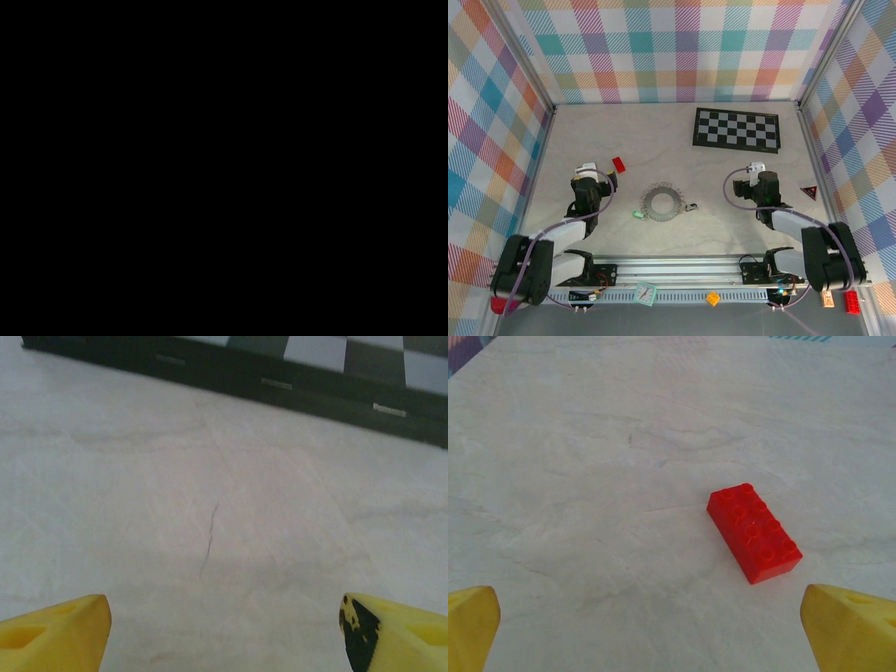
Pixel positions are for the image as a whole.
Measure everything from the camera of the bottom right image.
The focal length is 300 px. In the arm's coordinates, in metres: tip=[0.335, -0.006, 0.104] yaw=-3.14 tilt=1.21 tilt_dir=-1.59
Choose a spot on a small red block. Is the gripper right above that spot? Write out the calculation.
Small red block: pixel (755, 532)
Going straight down, the gripper lands at: (641, 670)
Gap right in the image ≈ 0.070 m
Gap up in the image ≈ 0.071 m
Image right, in the arm's axes = (cos(yaw), sin(yaw)) = (cos(-3.14), sin(-3.14)) = (-1.000, -0.002)
Image up, in the arm's axes = (-sin(yaw), cos(yaw)) = (0.002, -1.000)
Move = gap right · image right + gap up · image up = 0.070 · (-1.000, -0.002) + 0.071 · (0.002, -1.000) = (-0.070, -0.071) m
Goal = tip + move = (0.335, -0.006) + (-0.070, -0.071) = (0.265, -0.077) m
Distance to move = √((-0.070)² + (-0.071)²) = 0.100 m
Lined up (within 0.02 m)? 0.100 ≥ 0.02, so no
